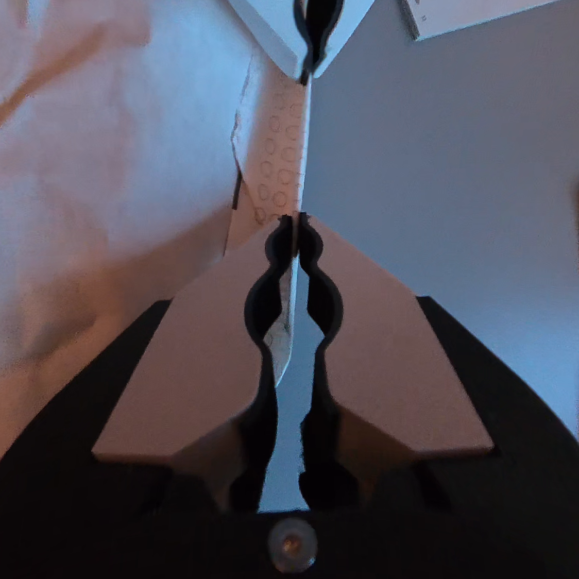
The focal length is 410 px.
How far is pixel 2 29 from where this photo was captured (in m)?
0.11

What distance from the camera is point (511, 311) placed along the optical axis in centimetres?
19.6

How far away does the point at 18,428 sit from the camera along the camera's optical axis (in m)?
0.13

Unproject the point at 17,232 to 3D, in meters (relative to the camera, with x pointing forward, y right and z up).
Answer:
(0.122, -0.079, 0.018)

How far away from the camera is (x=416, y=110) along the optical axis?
0.17m

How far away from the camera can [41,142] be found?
121 millimetres

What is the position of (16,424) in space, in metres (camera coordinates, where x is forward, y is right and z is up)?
(0.128, -0.080, -0.039)

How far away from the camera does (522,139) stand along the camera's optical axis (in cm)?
19.5

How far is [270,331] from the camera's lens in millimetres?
147

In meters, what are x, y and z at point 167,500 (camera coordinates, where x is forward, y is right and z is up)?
(0.061, -0.017, -0.029)

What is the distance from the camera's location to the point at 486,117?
0.19m

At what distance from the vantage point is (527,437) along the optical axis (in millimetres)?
68
